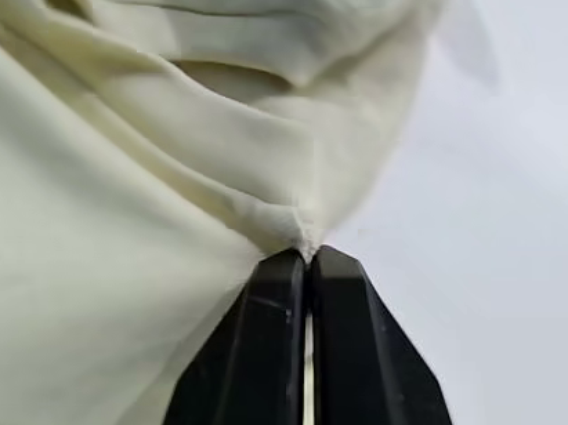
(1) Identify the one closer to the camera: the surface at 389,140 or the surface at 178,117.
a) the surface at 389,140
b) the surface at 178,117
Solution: b)
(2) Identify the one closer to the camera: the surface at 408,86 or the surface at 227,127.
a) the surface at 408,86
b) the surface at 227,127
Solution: b)
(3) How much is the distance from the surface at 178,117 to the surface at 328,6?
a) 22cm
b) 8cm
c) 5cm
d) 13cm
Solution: c)
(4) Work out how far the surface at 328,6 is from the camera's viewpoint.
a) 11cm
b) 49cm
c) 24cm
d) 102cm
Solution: a)
